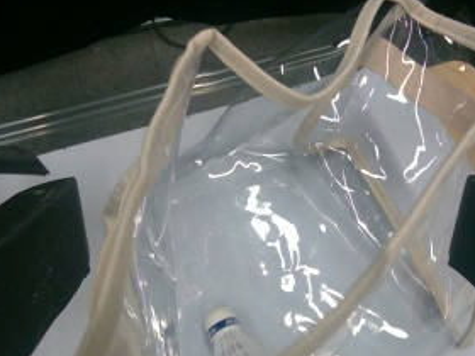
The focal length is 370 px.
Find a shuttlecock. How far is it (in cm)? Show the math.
Position in the image: (228, 333)
Opposite edges: (214, 354), (259, 348)
Apparent span = √((259 − 214)² + (354 − 348)²) = 45 px
True span ≈ 3.6 cm
Distance = focal length × true span ÷ apparent span = 370 × 3.6 ÷ 45 = 29.6 cm
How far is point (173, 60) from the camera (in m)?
1.283
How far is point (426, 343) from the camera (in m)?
0.294
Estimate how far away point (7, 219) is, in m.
0.067
